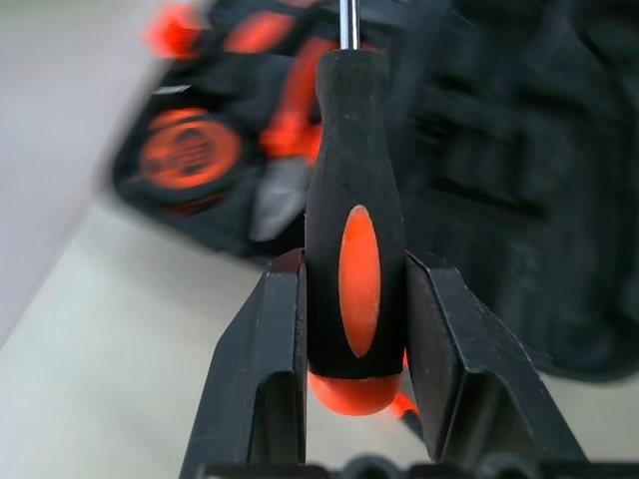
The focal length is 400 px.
Operator: What distance is there between the black-and-orange screwdriver at pixel (354, 229) and the surface at (341, 196)? Answer in mm. Format: JSON
Robot: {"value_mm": 8}
Operator: Camera distance of the black-and-orange screwdriver at pixel (354, 229)? Answer in mm. Format: JSON
Robot: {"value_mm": 82}
Operator: distance from camera to the surface at (367, 166)? Answer in mm. Format: JSON
Robot: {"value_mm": 87}
Operator: Order the surface at (381, 310) and the surface at (263, 124) by distance to the camera: which is closest? Format: JSON
Robot: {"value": "surface at (381, 310)"}
Operator: Along the optical axis, what's the offset from the surface at (341, 196) to the surface at (292, 130)? Answer in mm. Format: JSON
Robot: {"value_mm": 129}
Operator: What's the range from the camera to the surface at (348, 231)? Answer in mm. Format: JSON
Robot: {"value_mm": 82}
